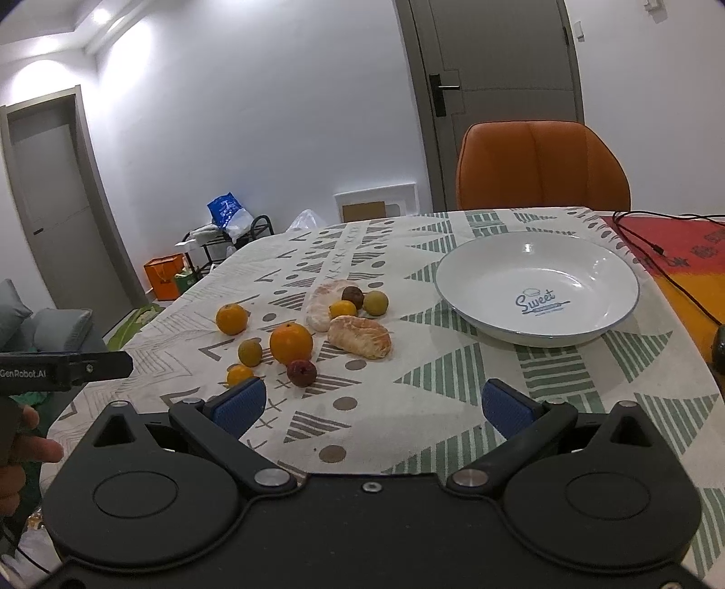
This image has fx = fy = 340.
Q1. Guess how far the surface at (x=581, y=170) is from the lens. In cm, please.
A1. 71.2 centimetres

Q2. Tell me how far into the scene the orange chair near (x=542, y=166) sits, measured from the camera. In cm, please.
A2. 75.7 centimetres

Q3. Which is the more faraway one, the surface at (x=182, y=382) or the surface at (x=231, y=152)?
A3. the surface at (x=231, y=152)

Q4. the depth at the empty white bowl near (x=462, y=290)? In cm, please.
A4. 33.4 centimetres

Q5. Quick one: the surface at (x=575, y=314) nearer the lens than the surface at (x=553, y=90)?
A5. yes

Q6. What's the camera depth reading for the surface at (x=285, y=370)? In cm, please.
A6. 30.8 centimetres

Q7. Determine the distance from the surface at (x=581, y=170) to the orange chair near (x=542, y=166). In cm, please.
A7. 10.9 centimetres

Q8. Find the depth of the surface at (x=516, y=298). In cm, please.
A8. 32.6 centimetres

